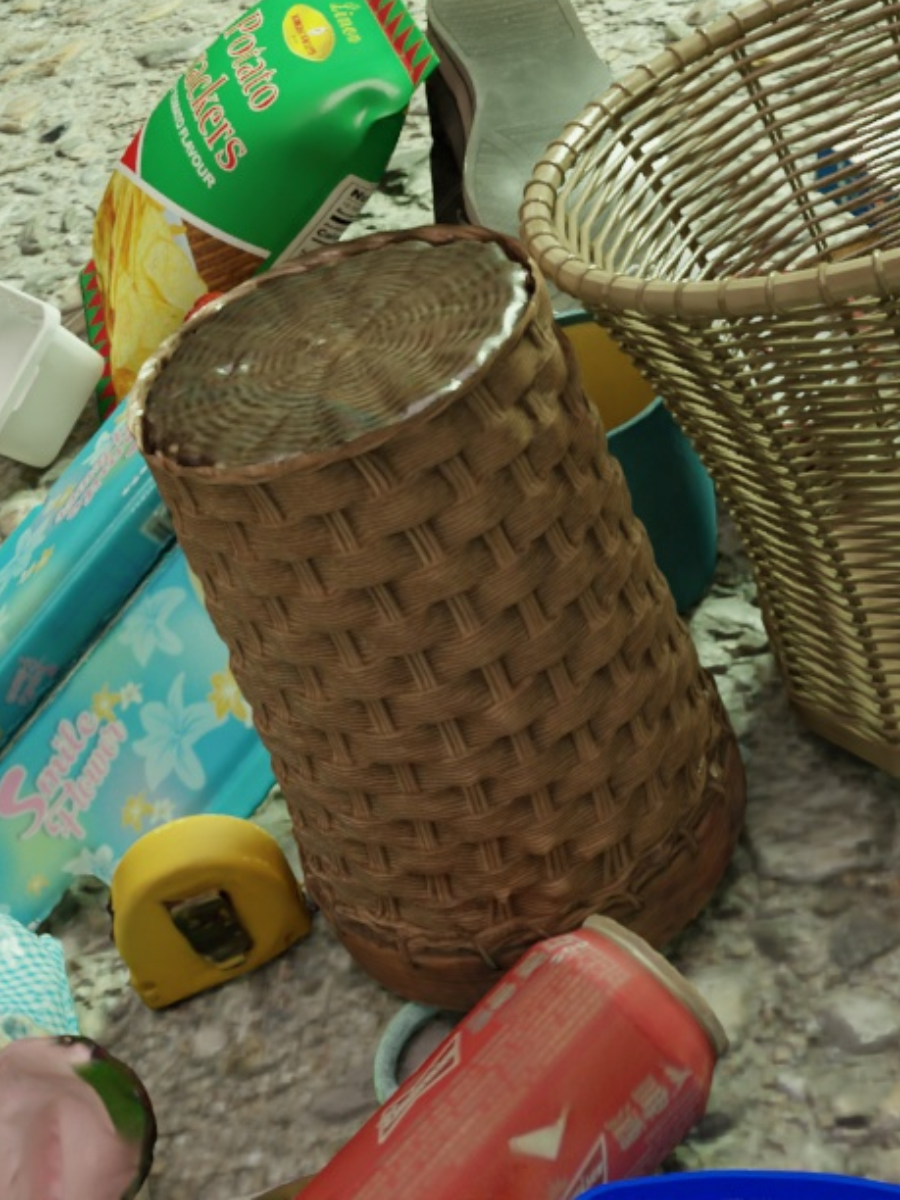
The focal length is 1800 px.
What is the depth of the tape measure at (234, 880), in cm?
60.3
